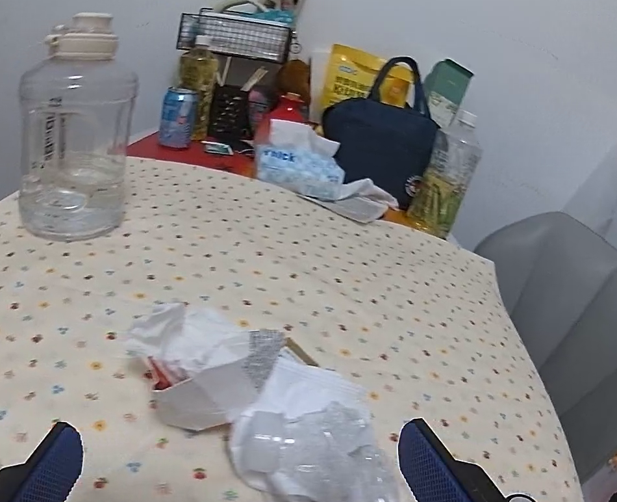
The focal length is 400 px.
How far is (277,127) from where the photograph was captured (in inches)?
24.65

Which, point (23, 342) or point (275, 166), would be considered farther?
point (275, 166)

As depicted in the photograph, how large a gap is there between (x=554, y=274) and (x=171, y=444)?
0.754 m

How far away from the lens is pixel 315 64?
0.953 metres

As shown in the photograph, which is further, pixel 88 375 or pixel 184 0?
pixel 184 0

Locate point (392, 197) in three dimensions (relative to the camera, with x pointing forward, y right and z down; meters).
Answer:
(0.754, 0.162, -0.105)

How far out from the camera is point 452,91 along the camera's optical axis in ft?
3.044

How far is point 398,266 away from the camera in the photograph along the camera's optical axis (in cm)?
51.9

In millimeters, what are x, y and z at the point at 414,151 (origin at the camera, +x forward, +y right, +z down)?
(722, 201, -190)

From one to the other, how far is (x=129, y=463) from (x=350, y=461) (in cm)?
12.0

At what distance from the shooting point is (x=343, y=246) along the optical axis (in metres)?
0.525

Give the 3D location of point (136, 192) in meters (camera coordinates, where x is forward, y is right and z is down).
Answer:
(0.493, -0.223, -0.084)

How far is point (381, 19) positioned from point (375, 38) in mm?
56

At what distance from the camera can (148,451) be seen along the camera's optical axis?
0.625 ft

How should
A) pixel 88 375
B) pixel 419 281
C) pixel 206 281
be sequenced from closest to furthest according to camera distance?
pixel 88 375
pixel 206 281
pixel 419 281

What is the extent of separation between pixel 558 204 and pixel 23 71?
5.664ft

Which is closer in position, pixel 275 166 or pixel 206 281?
pixel 206 281

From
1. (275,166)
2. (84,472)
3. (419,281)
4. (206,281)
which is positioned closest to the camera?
(84,472)

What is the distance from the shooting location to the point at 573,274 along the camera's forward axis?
2.170 feet

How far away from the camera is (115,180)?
373mm

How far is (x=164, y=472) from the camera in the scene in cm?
18.2

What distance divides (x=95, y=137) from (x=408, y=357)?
35.6cm

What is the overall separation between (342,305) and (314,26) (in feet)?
2.770
